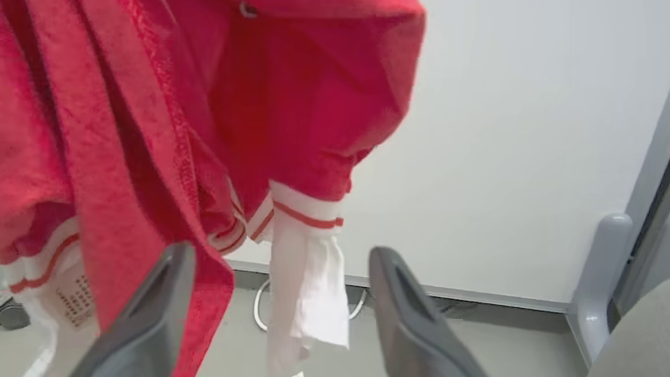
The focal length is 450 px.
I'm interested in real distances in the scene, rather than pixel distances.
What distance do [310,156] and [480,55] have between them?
0.488 meters

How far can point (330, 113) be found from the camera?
144mm

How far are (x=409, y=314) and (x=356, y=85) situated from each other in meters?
0.076

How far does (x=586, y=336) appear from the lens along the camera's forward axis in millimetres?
663

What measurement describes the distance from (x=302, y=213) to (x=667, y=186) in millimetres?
640

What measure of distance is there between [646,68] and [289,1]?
22.80 inches

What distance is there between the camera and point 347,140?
0.473ft

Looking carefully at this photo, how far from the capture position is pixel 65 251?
130 millimetres

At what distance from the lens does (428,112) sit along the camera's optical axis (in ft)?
2.030

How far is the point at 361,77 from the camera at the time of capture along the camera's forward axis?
0.438 ft

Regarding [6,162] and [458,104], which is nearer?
[6,162]

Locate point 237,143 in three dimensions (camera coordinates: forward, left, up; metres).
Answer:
(0.163, 0.036, 0.016)

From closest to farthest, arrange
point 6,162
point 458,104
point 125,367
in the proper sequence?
point 125,367 → point 6,162 → point 458,104

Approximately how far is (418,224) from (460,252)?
0.262 ft

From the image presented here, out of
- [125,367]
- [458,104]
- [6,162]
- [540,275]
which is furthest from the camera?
[540,275]

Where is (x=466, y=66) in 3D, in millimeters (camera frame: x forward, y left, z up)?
(588, -160, 149)

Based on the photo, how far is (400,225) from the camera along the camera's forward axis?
70.1 cm

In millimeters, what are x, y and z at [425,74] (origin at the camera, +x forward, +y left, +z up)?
(599, -113, 143)

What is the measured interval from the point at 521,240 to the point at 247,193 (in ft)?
1.954

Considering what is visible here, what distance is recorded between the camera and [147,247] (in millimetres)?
132

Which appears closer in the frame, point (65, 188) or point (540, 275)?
point (65, 188)

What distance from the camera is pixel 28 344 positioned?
2.242 feet

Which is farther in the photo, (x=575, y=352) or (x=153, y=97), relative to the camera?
(x=575, y=352)
